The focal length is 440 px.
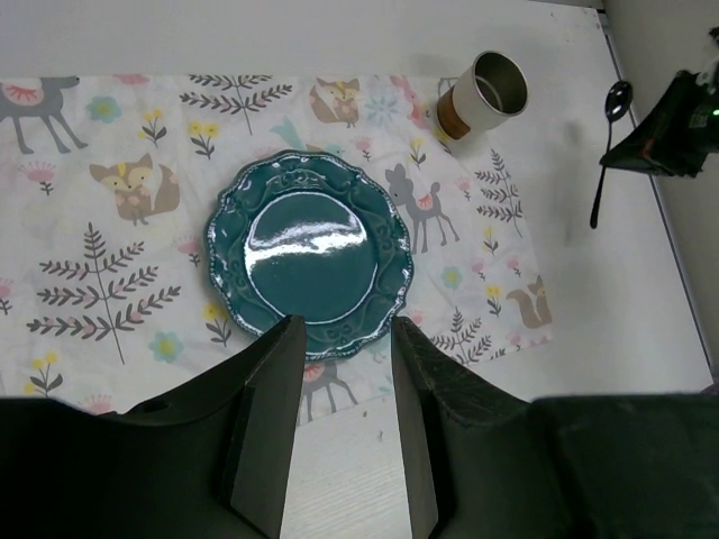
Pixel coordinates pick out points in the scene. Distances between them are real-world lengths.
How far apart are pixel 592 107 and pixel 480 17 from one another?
8.73 inches

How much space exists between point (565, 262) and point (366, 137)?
0.310 meters

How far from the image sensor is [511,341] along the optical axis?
1.700 ft

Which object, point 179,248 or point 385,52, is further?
point 385,52

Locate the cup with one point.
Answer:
[489, 91]

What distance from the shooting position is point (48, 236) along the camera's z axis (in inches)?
13.74

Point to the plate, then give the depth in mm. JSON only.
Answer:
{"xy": [309, 258], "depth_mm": 429}

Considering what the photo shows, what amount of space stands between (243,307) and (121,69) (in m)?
0.244

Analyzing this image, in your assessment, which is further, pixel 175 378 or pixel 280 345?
pixel 175 378

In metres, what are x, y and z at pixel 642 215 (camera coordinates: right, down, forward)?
(0.426, -0.093, 0.664)

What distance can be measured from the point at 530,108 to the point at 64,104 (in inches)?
21.58

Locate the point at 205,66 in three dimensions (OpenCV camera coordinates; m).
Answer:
(-0.155, -0.205, 0.428)

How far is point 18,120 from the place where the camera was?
1.167ft

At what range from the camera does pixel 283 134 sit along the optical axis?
44.5cm

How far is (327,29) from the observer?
494 mm

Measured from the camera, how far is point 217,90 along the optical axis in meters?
0.428

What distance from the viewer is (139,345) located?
361mm

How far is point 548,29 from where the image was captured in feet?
2.150
